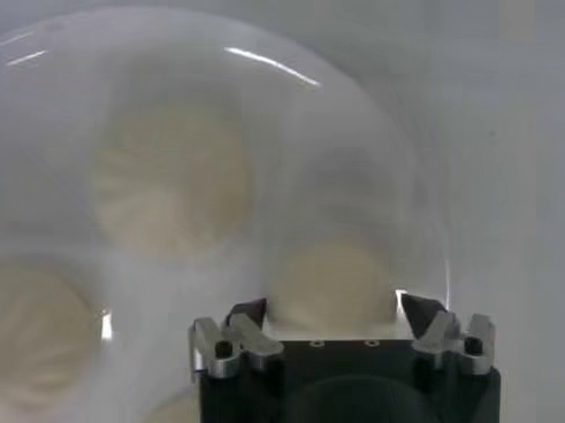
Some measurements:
Using depth, how far is the point at column 234, row 215 from the point at column 455, row 307? (in inches)
6.6 inches
Which is the far one, the point at column 336, row 112 or the point at column 455, row 307?
The point at column 455, row 307
What depth would a depth sensor at the camera report for the point at column 78, row 186? (in inches)
8.3 inches
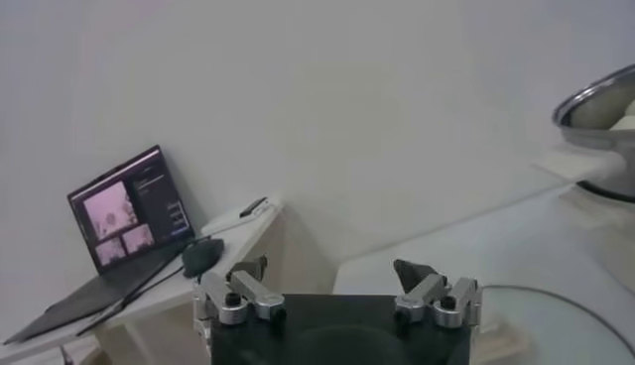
Using depth, how far is the point at column 361, row 39 from the point at column 338, row 153? (in inches)
9.4 inches
Which is the far one, the point at column 582, row 333 or the point at column 519, row 47?
The point at column 519, row 47
What depth would a depth sensor at the camera report for the point at column 361, row 39? (in inches)
25.8 inches
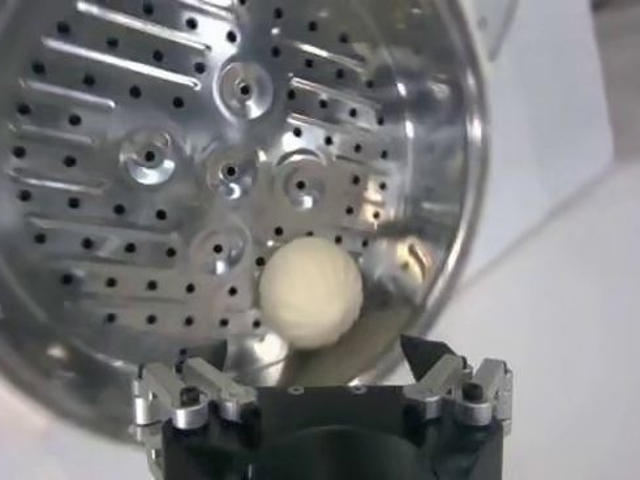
Using depth, how far is the point at column 194, row 81 from the point at column 235, row 363? (in inches)
7.5 inches
Which is the far one, the point at column 549, row 435 or the point at column 196, row 325?
The point at column 549, row 435
What depth would a depth sensor at the camera report for the point at column 235, row 363? (in inches)
12.0 inches
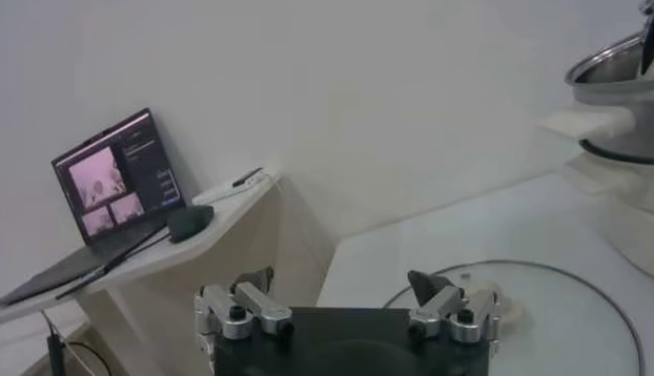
Using depth, how far is the point at column 319, row 169 from the point at column 425, row 107? (in inches)
10.1 inches
Which is the far one, the point at column 319, row 169 or the point at column 410, row 22?
The point at column 319, row 169
What depth would a depth sensor at the camera report for the point at column 451, row 149? (in inches)
27.2 inches
